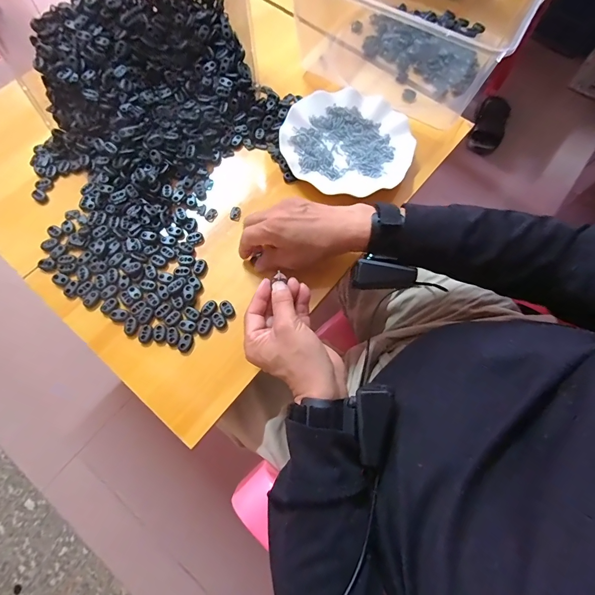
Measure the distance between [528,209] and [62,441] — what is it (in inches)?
57.45

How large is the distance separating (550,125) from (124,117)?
1595 mm

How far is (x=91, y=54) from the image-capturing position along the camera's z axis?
474mm

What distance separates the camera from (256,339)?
13.83 inches

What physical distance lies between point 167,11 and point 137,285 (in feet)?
1.334

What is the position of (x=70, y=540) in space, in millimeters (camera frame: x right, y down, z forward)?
(-492, 527, 750)

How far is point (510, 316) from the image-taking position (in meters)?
0.460

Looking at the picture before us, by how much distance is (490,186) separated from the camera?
1.137 m

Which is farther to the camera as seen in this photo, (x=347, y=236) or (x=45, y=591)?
(x=45, y=591)

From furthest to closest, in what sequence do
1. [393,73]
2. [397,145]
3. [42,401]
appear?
[42,401], [393,73], [397,145]

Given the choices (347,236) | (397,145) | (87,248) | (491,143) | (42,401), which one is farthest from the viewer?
(491,143)

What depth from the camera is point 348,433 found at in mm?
313

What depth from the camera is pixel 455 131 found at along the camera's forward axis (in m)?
0.527

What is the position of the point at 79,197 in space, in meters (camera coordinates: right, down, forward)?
(-0.294, -0.135, 0.468)

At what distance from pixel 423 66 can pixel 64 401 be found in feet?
3.271

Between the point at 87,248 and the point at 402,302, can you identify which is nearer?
the point at 87,248

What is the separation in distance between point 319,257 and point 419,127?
0.294 metres

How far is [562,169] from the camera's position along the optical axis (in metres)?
1.231

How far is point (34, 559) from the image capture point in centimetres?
73.5

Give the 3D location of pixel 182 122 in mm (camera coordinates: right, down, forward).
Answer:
(-161, -245, 485)

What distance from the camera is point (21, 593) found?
0.715 m

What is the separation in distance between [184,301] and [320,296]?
0.565 feet

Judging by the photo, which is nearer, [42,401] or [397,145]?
[397,145]
